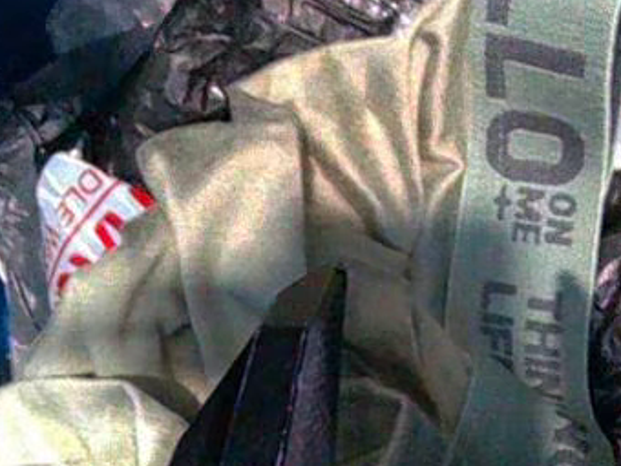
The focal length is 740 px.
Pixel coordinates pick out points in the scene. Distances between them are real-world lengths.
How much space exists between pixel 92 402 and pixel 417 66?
90mm

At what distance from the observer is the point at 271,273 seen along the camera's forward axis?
12.6 centimetres

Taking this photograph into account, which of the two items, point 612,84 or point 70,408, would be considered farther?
point 70,408

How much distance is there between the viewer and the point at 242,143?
153mm

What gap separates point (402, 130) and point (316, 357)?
0.049m

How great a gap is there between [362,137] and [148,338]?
0.055 meters

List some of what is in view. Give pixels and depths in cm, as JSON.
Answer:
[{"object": "printed waistband", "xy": [530, 216], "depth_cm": 13.4}]

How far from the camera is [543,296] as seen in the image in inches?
5.02

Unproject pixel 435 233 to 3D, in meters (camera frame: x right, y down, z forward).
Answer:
(0.023, 0.000, 0.133)

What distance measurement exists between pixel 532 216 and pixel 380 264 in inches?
1.16

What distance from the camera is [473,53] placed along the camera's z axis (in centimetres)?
12.2

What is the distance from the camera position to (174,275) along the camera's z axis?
130 mm

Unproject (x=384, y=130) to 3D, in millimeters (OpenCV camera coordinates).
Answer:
(14, -19, 137)

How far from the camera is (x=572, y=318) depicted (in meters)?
0.121

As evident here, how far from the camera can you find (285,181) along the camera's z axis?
133 mm

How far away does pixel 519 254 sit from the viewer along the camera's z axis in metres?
0.127
